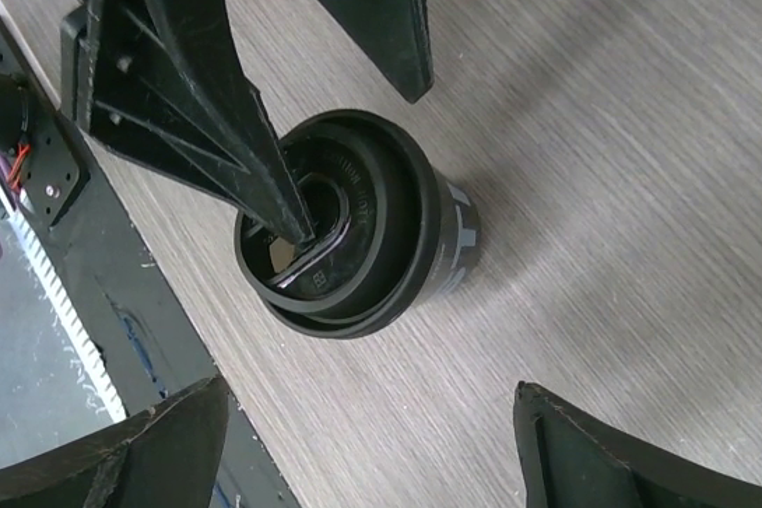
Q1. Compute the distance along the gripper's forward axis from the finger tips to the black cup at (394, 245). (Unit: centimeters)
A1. 6.2

